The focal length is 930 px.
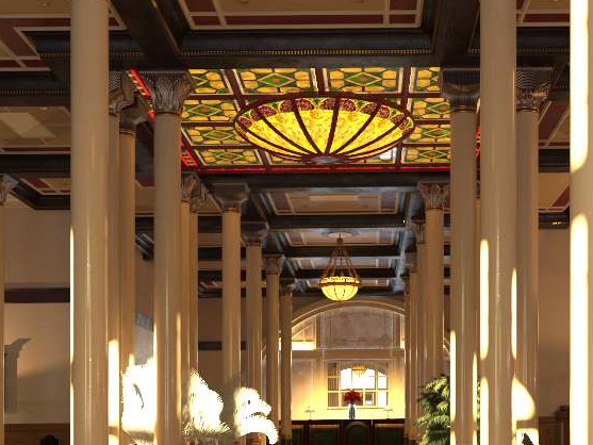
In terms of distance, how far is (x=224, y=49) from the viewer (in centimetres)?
1261

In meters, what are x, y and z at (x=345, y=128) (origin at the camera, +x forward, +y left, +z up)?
(14.94, -0.74, 1.41)

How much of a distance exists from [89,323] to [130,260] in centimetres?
459

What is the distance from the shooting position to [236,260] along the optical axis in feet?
60.1

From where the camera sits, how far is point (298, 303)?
3447cm

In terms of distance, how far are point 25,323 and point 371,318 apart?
15.6m

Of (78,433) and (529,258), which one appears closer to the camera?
(78,433)

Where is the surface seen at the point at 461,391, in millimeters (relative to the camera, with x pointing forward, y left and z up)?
(11914, -2180, -2174)

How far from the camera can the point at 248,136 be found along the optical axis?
52.2ft

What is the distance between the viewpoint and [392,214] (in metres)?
22.4

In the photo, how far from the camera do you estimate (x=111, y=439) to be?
1219 cm

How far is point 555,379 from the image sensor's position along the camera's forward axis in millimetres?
22255

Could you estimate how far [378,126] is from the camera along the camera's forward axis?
1508 centimetres

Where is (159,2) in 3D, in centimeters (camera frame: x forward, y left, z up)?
(1145, 156, 241)

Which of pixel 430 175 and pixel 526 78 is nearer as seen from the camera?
pixel 526 78

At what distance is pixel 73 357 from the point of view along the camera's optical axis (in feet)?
29.5

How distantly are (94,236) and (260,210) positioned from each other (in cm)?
1183

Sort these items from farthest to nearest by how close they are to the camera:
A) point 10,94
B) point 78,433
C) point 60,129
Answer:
1. point 60,129
2. point 10,94
3. point 78,433

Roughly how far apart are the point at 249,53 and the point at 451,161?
2950 mm

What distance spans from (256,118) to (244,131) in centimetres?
67

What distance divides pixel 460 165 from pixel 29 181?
1050 centimetres

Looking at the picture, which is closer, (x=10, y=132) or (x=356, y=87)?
(x=356, y=87)

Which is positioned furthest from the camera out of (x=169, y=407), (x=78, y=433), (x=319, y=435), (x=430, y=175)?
(x=319, y=435)
